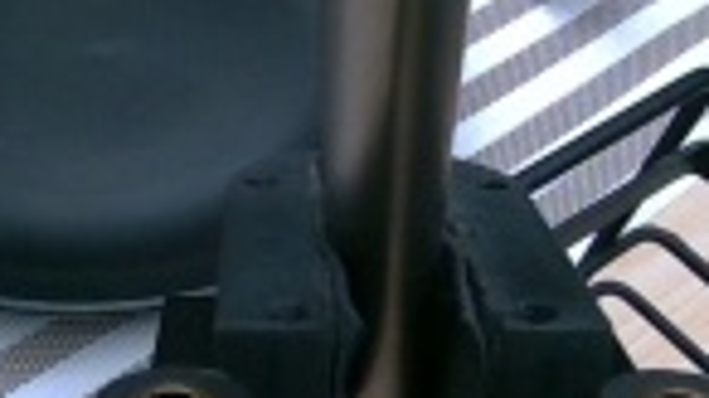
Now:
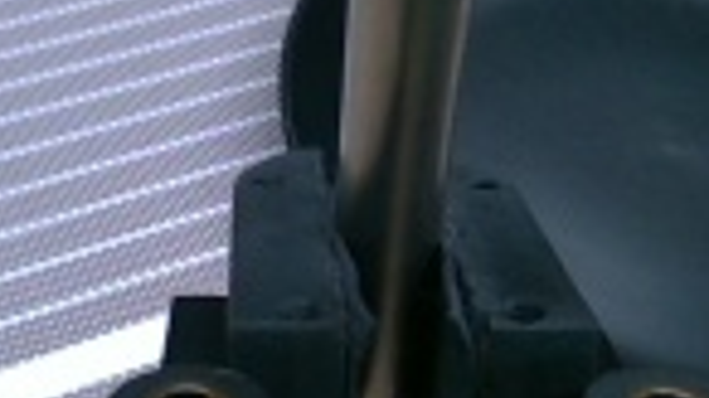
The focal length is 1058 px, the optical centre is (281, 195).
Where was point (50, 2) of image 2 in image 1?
out of view
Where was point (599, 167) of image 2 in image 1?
[32, 73]
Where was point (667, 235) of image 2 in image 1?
[88, 122]
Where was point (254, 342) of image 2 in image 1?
on the gripper
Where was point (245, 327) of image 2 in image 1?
on the gripper
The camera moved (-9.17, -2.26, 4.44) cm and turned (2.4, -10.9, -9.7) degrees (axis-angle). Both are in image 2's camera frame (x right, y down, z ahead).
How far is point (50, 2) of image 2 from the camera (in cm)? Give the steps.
In image 1: out of view, so can't triangulate
Estimated depth ≈ 32.1 cm
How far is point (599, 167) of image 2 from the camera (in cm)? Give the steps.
In image 1: (32, 73)
Lens distortion: small
Without the rotation = (32, 73) rotated by (-2.4, 10.9, 9.7) degrees = (257, 98)
Disparity in x = 257 - 599 = -342 px
Pixels from centre = 257 - 281 = -24 px
Depth = (focal length × move right - pixels from centre × move ahead) / disparity = (1058 × (-9.17) - (-24) × 4.44) / (-342) = (-9701.86 - (-106.56)) / (-342) = -9595.3 / (-342) = 28.1 cm
